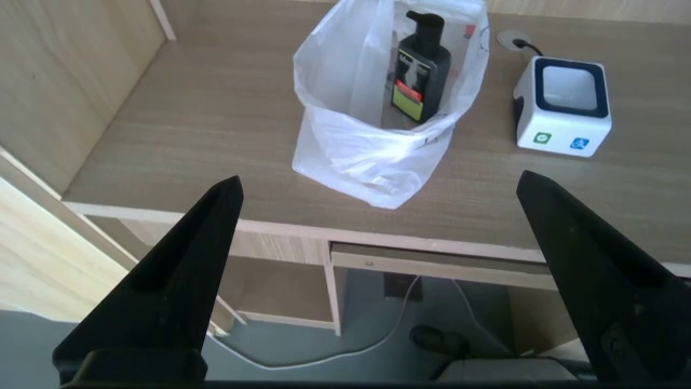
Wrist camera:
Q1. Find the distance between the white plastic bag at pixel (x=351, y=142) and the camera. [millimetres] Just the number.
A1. 350

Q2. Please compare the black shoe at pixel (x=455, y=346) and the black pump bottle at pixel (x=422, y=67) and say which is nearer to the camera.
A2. black pump bottle

